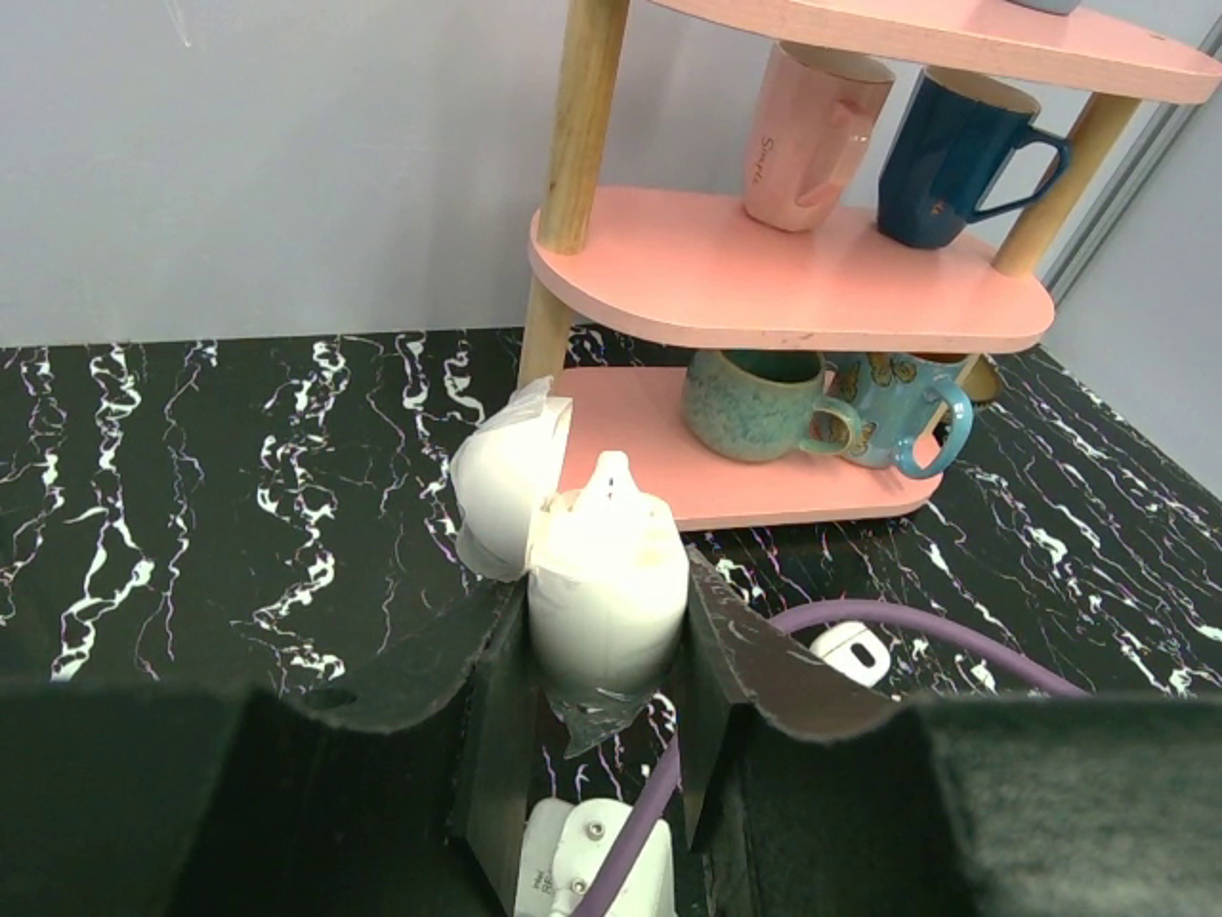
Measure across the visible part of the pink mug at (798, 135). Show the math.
Real span ≈ 7.6 cm
Edge pixels: (755, 124), (864, 153)
Span in pixels = sqrt((864 - 755)^2 + (153 - 124)^2) = 113 px
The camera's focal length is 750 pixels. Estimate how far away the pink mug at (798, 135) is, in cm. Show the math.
Distance from the camera = focal length * real span / span in pixels = 750 * 7.6 / 113 = 50.4 cm
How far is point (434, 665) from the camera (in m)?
0.084
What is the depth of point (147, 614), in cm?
44.4
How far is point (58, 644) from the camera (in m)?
0.420
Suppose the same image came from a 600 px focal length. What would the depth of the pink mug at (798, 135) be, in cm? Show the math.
Distance from the camera = focal length * real span / span in pixels = 600 * 7.6 / 113 = 40.4 cm
